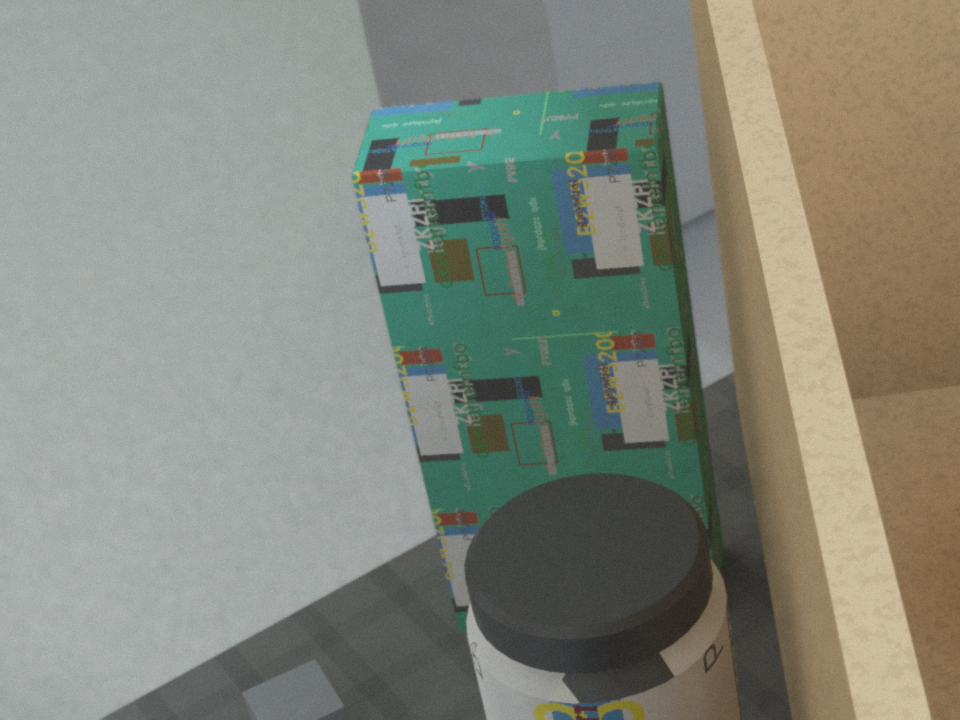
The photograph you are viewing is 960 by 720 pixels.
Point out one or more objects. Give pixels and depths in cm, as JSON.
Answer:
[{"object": "box", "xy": [536, 300], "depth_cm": 56.7}]

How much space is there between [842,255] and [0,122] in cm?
238.1

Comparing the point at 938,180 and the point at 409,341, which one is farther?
the point at 938,180

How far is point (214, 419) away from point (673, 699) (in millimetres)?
1769

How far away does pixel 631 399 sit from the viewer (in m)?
0.58

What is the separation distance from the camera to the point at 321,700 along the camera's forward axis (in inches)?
23.59

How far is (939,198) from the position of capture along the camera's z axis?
659mm

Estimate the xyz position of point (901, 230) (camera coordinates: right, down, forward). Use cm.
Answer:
(13.9, -4.3, 66.6)

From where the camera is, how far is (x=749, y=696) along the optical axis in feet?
1.98

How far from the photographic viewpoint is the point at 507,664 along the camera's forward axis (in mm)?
478

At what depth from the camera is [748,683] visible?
1.998 feet

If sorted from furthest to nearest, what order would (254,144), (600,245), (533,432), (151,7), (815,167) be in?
(151,7), (254,144), (815,167), (533,432), (600,245)

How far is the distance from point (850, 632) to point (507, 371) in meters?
0.28

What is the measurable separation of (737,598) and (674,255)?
0.13 metres

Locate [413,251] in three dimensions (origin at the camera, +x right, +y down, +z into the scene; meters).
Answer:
(-0.018, -0.030, 0.562)

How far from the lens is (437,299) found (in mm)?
571

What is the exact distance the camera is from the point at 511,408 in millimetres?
591

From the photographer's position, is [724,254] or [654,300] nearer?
[654,300]
